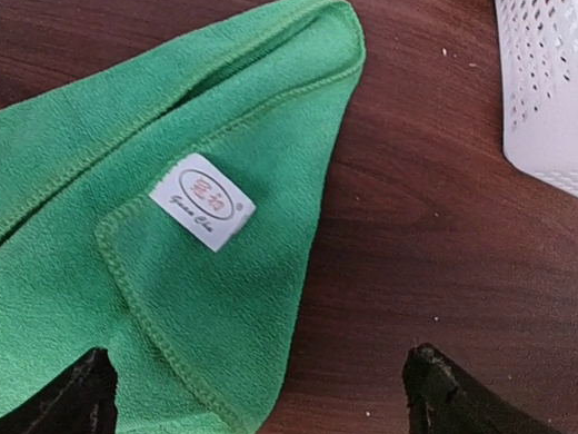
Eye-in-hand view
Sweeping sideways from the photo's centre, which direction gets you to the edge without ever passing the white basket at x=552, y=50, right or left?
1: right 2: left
2
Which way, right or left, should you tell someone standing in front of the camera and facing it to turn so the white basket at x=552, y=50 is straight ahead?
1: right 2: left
2
